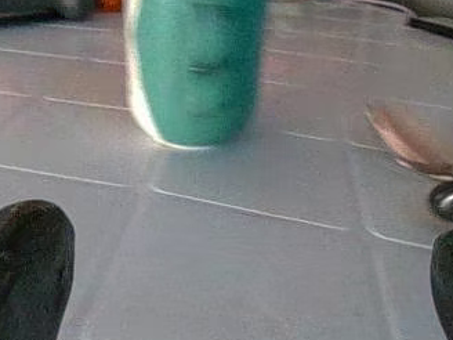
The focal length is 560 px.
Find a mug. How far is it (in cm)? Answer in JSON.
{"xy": [195, 18], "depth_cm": 26.9}
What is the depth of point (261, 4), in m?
0.284
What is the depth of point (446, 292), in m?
0.094
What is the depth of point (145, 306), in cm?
20.3
